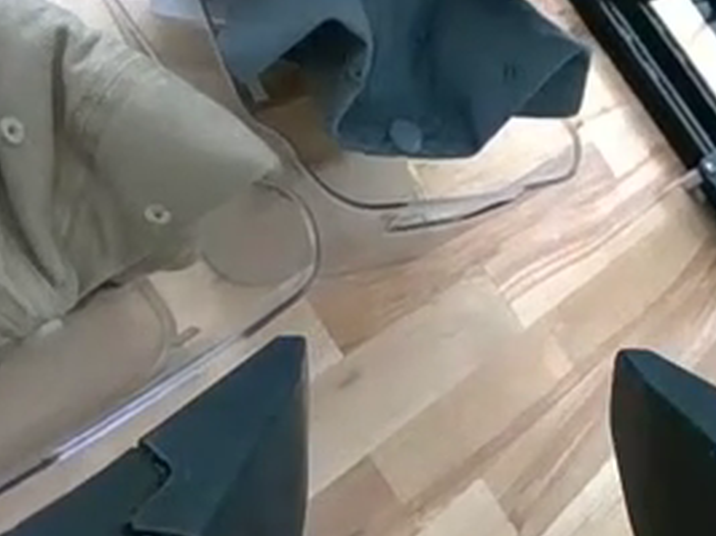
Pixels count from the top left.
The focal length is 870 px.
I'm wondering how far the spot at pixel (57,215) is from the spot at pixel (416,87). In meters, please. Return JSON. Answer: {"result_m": 0.178}
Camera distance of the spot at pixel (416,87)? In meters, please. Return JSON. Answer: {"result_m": 0.406}
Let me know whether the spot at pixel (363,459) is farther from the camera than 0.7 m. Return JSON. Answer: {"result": false}
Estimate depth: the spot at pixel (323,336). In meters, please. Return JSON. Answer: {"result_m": 0.435}
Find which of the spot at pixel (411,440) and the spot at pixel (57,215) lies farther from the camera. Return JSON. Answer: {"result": "spot at pixel (411,440)"}
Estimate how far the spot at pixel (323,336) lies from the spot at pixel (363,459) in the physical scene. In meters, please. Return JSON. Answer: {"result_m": 0.063}
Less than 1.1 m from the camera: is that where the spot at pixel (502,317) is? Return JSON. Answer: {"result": true}
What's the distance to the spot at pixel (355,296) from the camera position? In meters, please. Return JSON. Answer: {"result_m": 0.456}
